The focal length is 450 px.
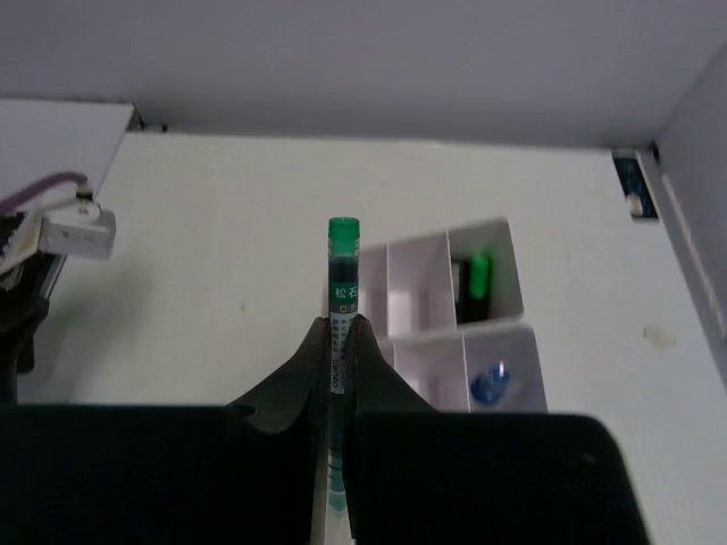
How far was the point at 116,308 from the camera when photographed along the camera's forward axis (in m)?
0.466

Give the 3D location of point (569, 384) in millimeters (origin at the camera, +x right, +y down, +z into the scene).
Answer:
(204, 104, 438)

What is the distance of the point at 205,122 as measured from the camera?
63.8 centimetres

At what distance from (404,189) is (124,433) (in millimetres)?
543

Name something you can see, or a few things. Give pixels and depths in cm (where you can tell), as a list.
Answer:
- tray [432,333]
- blue bottle [489,386]: 31.9 cm
- green pen [342,256]: 13.2 cm
- green highlighter [479,276]: 40.1 cm

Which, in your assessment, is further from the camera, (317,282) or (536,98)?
(536,98)

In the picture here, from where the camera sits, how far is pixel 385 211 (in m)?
0.538

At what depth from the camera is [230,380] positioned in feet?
1.415

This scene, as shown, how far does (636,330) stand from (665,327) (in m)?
0.032

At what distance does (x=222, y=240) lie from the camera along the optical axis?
512mm

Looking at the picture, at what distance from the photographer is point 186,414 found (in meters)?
0.033

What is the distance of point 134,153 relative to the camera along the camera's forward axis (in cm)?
57.6

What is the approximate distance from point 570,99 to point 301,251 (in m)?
0.407

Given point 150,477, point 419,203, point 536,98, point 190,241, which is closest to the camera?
point 150,477

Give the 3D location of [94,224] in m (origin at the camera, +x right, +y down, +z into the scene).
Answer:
(-0.182, -0.037, 0.299)

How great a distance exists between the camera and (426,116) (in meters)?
0.614

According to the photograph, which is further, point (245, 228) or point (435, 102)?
point (435, 102)

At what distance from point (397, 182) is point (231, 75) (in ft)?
0.839
